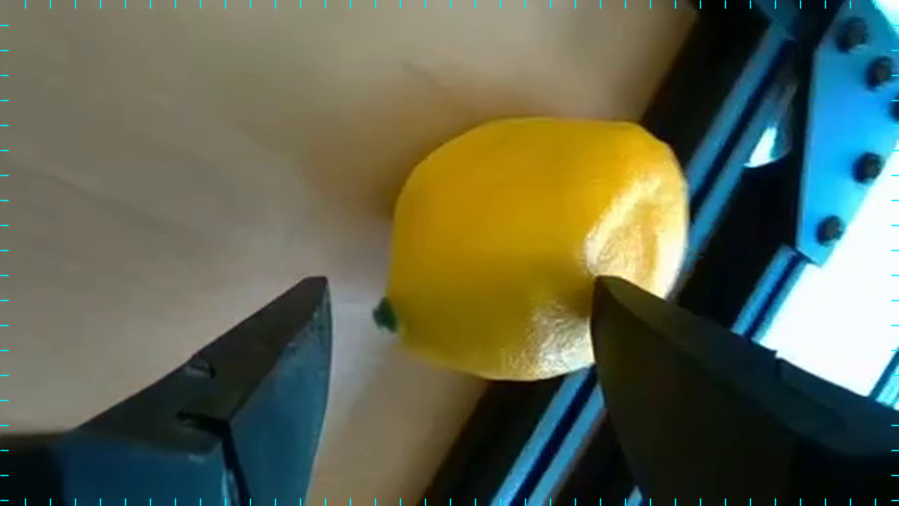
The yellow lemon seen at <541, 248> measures 5.8 cm across.
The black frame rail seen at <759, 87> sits 15.2 cm from the camera.
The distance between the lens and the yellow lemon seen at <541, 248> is 10.6 cm.
